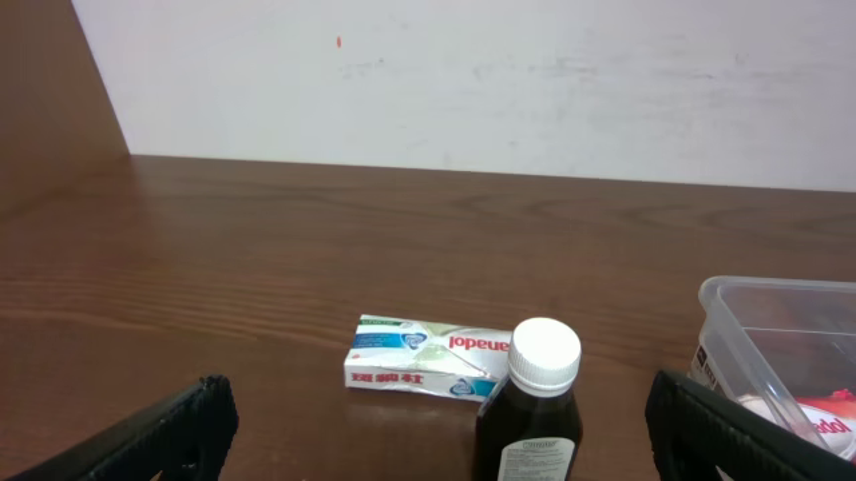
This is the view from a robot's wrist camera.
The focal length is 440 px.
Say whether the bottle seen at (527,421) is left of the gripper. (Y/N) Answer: N
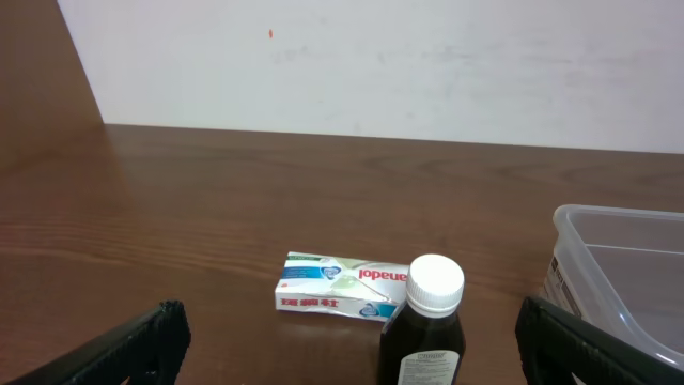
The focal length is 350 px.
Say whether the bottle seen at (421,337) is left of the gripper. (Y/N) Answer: N
